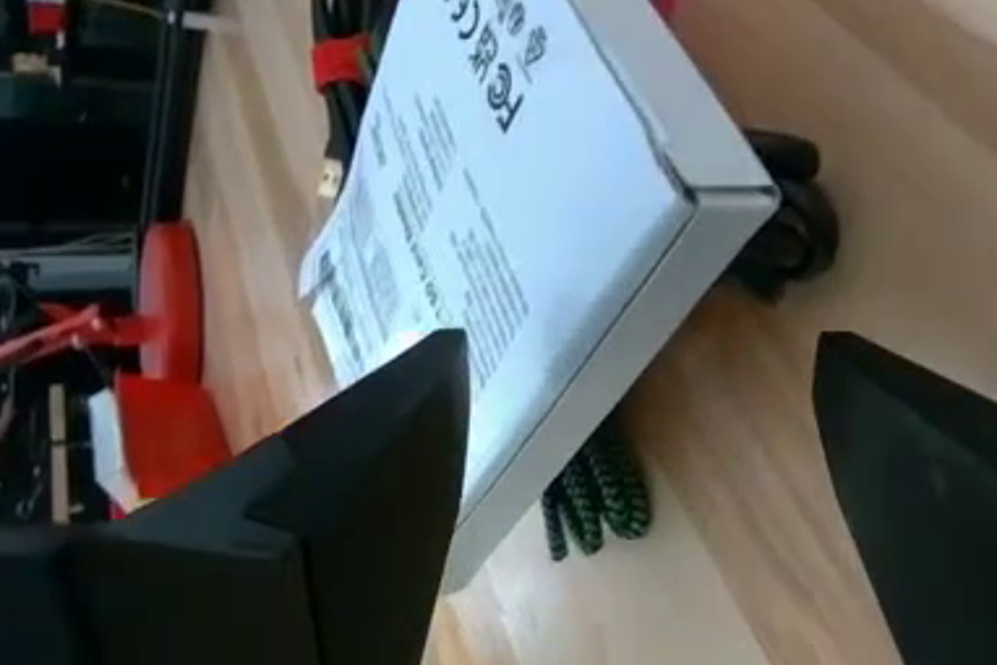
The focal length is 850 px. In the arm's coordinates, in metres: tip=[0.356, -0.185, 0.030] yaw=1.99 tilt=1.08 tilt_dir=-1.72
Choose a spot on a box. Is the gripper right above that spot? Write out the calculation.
Box: at (559, 194)
Spot straight below the gripper: (647, 371)
Gap right in the image ≈ -0.005 m
Gap up in the image ≈ 0.023 m
Image right, in the arm's axes = (cos(yaw), sin(yaw)) = (cos(1.99), sin(1.99)) = (-0.407, 0.913)
Image up, in the arm's axes = (-sin(yaw), cos(yaw)) = (-0.913, -0.407)
Move = gap right × image right + gap up × image up = -0.005 × (-0.407, 0.913) + 0.023 × (-0.913, -0.407) = (-0.019, -0.014) m
New position = tip + move = (0.356, -0.185) + (-0.019, -0.014) = (0.337, -0.199) m
Length of the move = √((-0.019)² + (-0.014)²) = 0.024 m
Lined up (within 0.02 m)? 0.024 ≥ 0.02, so no
